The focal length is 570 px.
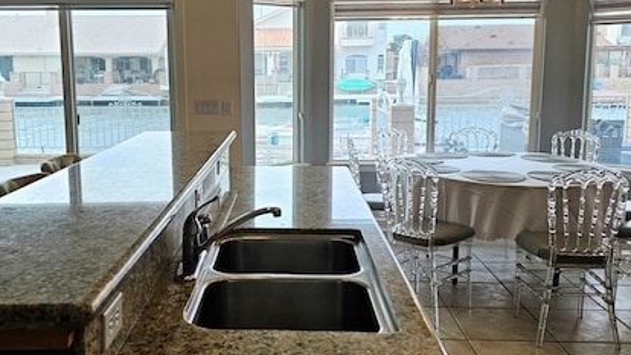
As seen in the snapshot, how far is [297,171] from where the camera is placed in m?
3.15

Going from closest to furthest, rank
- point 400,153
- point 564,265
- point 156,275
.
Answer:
point 156,275
point 564,265
point 400,153

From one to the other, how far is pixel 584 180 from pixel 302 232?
1.76m

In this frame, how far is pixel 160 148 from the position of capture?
2.35 meters

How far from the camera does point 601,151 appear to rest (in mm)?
5424

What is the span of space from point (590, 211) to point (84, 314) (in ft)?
9.99

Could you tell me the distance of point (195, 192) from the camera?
1.99 meters

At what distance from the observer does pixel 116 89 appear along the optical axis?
457 centimetres

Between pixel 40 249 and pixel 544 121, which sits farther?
pixel 544 121

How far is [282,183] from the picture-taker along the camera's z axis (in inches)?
111

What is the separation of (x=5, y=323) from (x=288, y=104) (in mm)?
4464

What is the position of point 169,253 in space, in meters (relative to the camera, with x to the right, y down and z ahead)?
(-0.41, 0.21, 1.56)

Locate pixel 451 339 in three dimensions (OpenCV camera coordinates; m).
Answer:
(0.72, 0.86, 3.19)

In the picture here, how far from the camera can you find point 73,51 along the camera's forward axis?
447cm

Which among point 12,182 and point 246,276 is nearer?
point 246,276

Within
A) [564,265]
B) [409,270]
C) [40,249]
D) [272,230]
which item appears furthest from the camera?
[409,270]

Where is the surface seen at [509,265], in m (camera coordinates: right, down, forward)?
(1.42, 0.65, 4.42)

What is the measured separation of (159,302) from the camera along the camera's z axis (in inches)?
51.9

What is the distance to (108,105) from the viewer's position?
4.60 m

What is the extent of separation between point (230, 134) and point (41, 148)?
268 cm

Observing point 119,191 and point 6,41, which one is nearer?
point 119,191

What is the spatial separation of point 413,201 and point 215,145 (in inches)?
60.5

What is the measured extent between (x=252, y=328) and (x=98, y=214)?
21.8 inches
